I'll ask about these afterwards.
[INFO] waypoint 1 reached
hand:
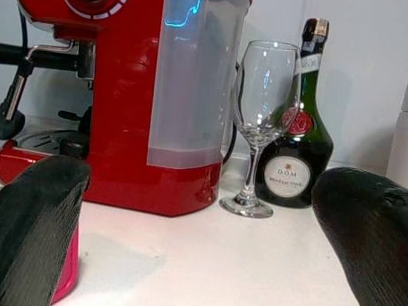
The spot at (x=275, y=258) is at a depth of 331 millimetres.
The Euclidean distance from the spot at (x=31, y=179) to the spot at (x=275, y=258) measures 290 millimetres.
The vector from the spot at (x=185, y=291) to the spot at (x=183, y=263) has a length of 39 millimetres.
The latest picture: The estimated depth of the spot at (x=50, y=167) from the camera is 82 millimetres.
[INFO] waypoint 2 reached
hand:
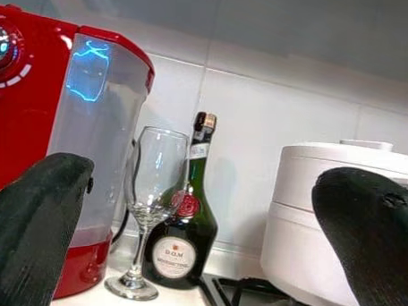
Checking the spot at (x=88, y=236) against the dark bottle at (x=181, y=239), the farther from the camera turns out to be the dark bottle at (x=181, y=239).
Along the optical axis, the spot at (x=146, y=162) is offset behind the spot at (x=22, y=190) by 360 millimetres.
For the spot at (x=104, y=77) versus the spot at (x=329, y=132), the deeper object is the spot at (x=329, y=132).
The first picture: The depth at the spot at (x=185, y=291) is 257 millimetres.
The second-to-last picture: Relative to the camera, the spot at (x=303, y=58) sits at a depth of 472 millimetres.
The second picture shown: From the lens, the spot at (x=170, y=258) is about 473 millimetres away.
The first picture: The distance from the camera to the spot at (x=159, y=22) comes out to 349 millimetres.
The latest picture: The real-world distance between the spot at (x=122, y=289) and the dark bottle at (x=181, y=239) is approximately 99 millimetres.
